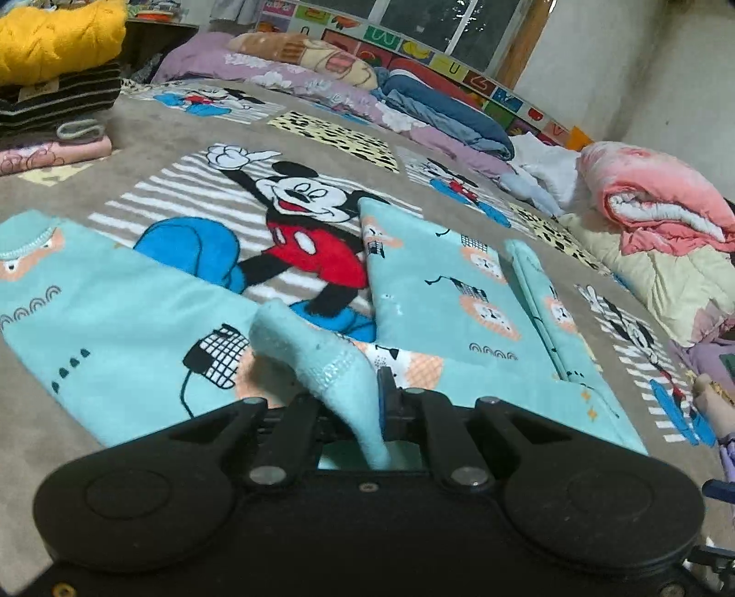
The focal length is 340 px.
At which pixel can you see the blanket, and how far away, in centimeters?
[138, 152], 29.8 centimeters

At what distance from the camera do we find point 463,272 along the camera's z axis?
0.34 metres

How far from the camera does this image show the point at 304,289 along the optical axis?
0.23m

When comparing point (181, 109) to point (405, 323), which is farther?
point (181, 109)

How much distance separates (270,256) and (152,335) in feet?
0.39

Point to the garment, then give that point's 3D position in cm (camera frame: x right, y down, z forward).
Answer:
[441,294], at (5.9, -0.1, 27.8)

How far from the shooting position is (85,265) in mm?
141

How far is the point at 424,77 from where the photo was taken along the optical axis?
1322mm

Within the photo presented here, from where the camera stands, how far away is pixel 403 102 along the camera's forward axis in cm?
107.7

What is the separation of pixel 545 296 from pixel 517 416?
0.983ft

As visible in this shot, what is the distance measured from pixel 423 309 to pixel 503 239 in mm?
358

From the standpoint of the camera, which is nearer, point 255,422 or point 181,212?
point 255,422

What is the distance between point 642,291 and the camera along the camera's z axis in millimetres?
710

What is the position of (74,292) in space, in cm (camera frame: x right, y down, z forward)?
(-14.9, -0.1, 12.5)

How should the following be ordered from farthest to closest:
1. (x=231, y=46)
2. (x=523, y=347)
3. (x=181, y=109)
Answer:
1. (x=231, y=46)
2. (x=181, y=109)
3. (x=523, y=347)

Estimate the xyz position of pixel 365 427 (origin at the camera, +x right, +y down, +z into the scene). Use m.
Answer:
(-0.001, 0.041, 0.102)

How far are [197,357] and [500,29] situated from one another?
197.5 cm

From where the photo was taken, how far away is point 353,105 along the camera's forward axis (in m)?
1.05

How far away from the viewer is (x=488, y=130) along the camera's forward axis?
45.89 inches
